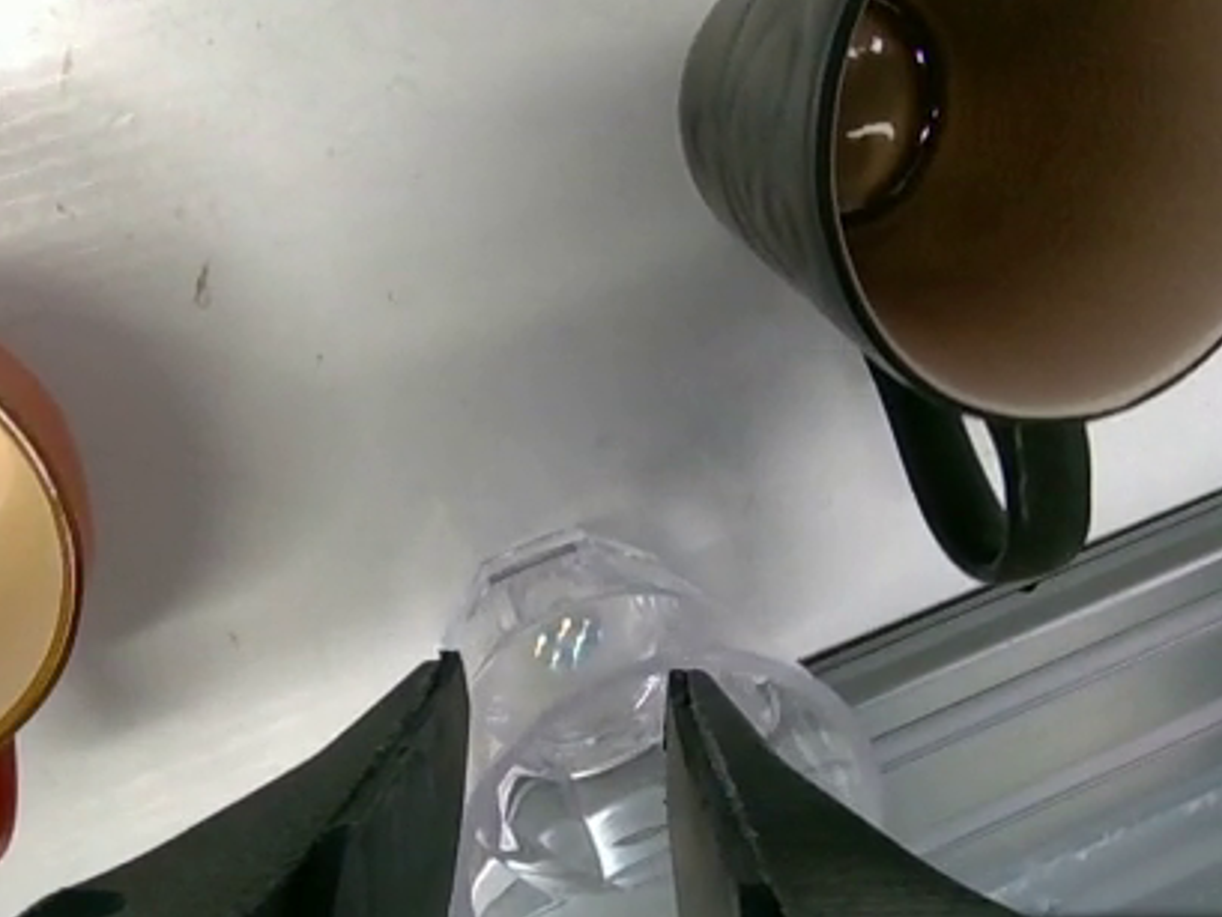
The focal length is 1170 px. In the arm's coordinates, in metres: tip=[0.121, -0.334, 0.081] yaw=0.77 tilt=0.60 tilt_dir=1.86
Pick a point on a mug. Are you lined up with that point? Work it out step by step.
Mug: at (1020, 109)
Where the gripper would land if lowered vertically: (460, 513)
Offset right in the picture ≈ 0.085 m
Offset up in the picture ≈ 0.071 m
Picture right, in the arm's axes = (cos(yaw), sin(yaw)) = (cos(0.77), sin(0.77)) = (0.718, 0.696)
Picture up, in the arm's axes = (-sin(yaw), cos(yaw)) = (-0.696, 0.718)
Move = offset right × picture right + offset up × picture up = 0.085 × (0.718, 0.696) + 0.071 × (-0.696, 0.718) = (0.012, 0.110) m
Goal = tip + move = (0.121, -0.334) + (0.012, 0.110) = (0.133, -0.224) m
Length of the move = √(0.012² + 0.110²) = 0.111 m
Lined up (within 0.02 m)? 0.111 ≥ 0.02, so no
